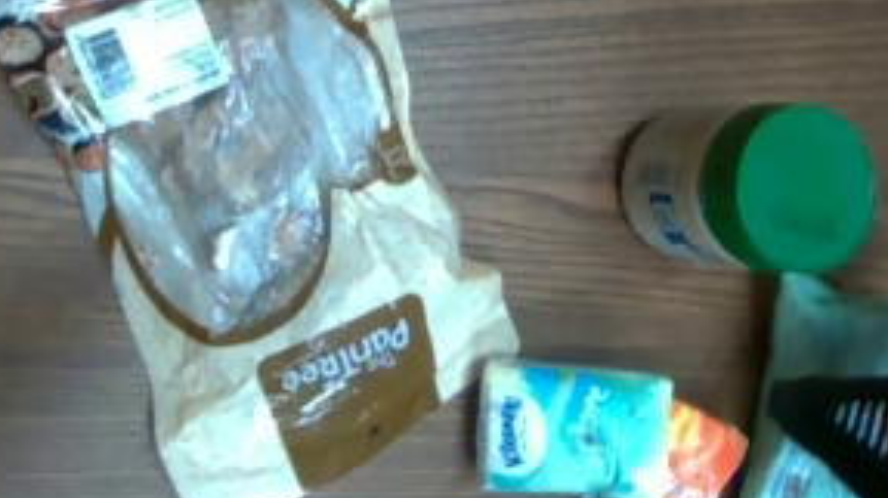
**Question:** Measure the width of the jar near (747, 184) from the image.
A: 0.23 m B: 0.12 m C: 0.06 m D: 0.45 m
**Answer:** C: 0.06 m

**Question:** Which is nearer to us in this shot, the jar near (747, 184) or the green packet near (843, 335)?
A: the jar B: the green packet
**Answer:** A: the jar

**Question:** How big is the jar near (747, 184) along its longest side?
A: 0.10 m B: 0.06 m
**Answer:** A: 0.10 m

